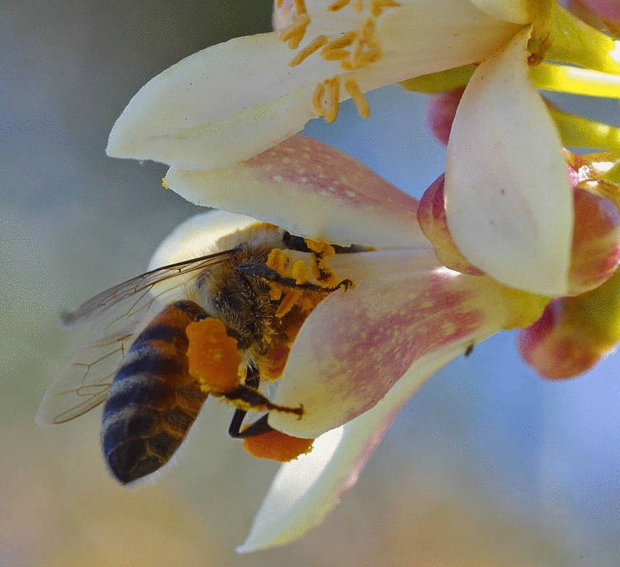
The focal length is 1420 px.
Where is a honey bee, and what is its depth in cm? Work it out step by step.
Position in the image: (160, 345)
Edges: (38, 422), (304, 241)
Size in the image = √((304 − 38)² + (422 − 241)²) = 322 px
True size ≈ 1.5 cm
Depth = focal length × true size ÷ size in the image = 1420 × 1.5 ÷ 322 = 6.6 cm
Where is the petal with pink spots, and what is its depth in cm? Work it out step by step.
Position in the image: (310, 194)
Edges: (170, 170), (414, 214)
Size in the image = √((414 − 170)² + (214 − 170)²) = 248 px
True size ≈ 1.1 cm
Depth = focal length × true size ÷ size in the image = 1420 × 1.1 ÷ 248 = 6.3 cm
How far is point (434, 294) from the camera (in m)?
0.06
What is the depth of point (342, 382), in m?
0.06
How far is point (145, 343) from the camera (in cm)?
6.3
